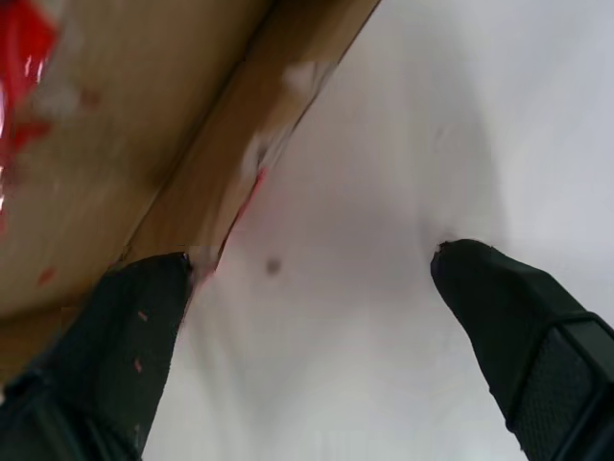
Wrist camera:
In this image, which is closer: the surface at column 489, row 270 or the surface at column 513, row 153?
a. the surface at column 513, row 153
b. the surface at column 489, row 270
-> b
Kindly provide the distance between the surface at column 489, row 270 and the surface at column 513, row 153.
a. 25 mm
b. 47 mm
c. 91 mm
d. 13 mm
-> b
camera to the surface at column 434, row 82 distance pls
a. 415 mm
b. 800 mm
c. 215 mm
d. 111 mm
-> d
What's the distance to the surface at column 431, row 157 from the camera position?
a. 401 mm
b. 213 mm
c. 113 mm
d. 60 mm
-> c
